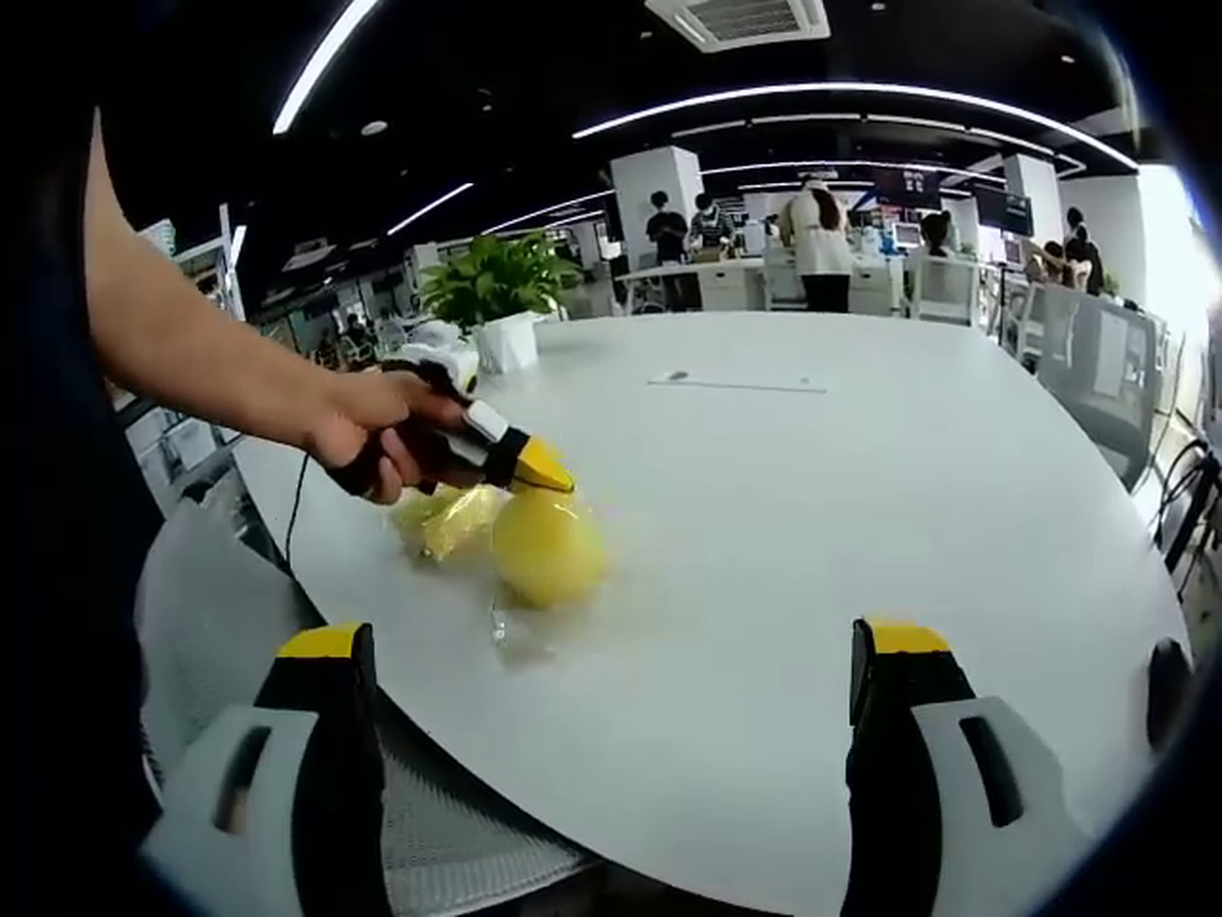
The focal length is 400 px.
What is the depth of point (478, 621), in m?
0.272
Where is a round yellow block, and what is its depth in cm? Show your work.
Location: (548, 553)
Endpoints: (508, 503), (587, 596)
Size in pixels = √((587 - 508)² + (596 - 503)²) = 122 px
Physical size ≈ 8.9 cm
Depth = focal length · physical size / size in pixels = 400 · 8.9 / 122 = 29.2 cm
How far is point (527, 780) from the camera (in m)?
0.159
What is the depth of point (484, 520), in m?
0.374
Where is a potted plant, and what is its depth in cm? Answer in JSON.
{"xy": [489, 291], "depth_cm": 77.3}
